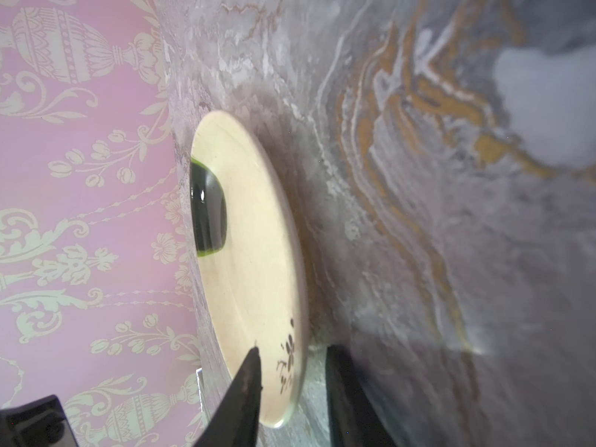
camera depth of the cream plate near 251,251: 0.145 meters
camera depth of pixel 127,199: 0.383 meters
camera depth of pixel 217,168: 0.157 meters
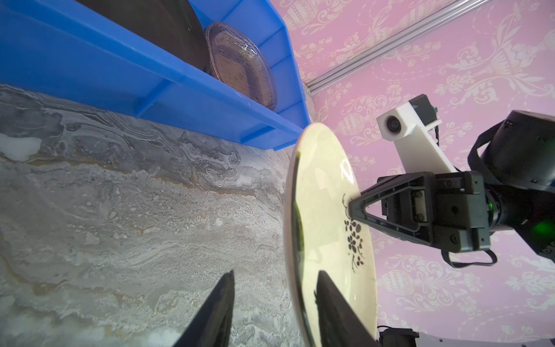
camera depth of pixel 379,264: 0.714 meters
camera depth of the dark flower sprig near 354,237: 0.203 meters
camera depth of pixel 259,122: 0.259 meters
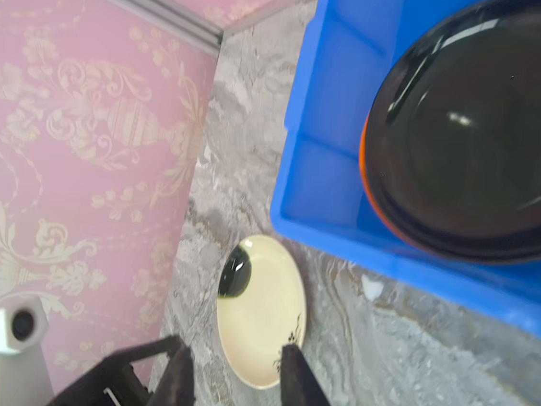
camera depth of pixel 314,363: 0.328 meters
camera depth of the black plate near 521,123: 0.213 meters
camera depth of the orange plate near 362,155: 0.281 meters
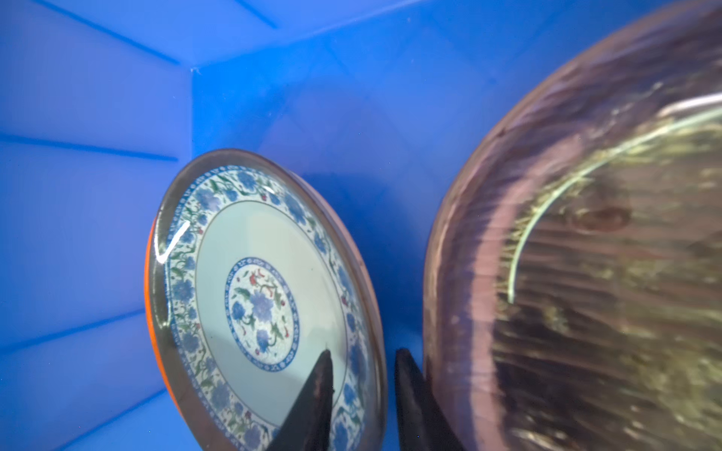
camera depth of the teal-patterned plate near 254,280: 0.128 meters
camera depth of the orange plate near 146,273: 0.149 meters
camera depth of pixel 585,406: 0.073 meters
